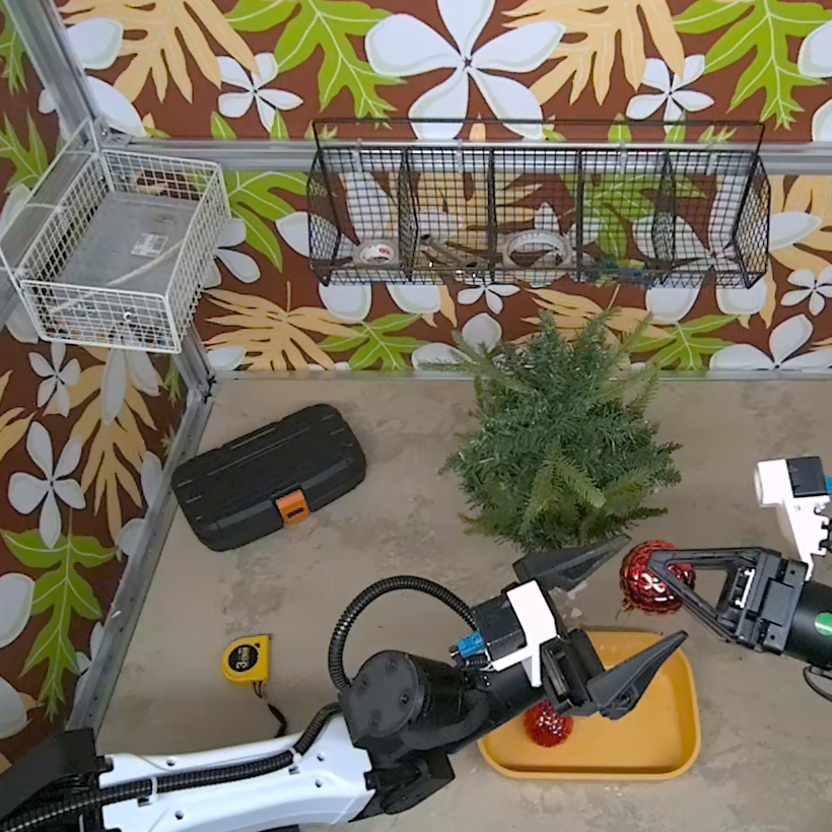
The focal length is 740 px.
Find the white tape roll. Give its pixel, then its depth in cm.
(538, 244), 100.5 cm
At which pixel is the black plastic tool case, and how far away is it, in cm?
(249, 485), 102.4 cm
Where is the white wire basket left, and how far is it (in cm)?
(112, 251), 87.2 cm
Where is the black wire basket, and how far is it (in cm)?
(407, 200), 98.1 cm
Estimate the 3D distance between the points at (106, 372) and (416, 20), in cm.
60.1
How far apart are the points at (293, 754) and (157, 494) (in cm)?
74.8
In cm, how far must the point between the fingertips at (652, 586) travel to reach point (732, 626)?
6.6
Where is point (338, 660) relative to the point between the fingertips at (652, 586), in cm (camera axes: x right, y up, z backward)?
-22.1, -4.5, 3.0
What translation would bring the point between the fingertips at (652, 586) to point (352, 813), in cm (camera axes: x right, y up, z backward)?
-21.9, -16.7, -0.6
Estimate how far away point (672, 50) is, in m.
0.862
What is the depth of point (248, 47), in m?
0.861
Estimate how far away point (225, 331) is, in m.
1.207
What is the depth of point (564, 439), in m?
0.782
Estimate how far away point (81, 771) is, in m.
0.444
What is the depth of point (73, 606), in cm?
92.1
